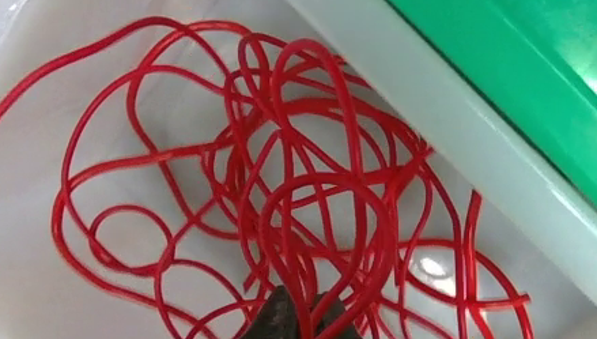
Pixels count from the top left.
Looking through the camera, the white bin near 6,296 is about 137mm away.
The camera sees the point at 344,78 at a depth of 165mm.
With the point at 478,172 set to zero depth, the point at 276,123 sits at 77mm.
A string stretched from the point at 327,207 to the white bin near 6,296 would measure 88mm.
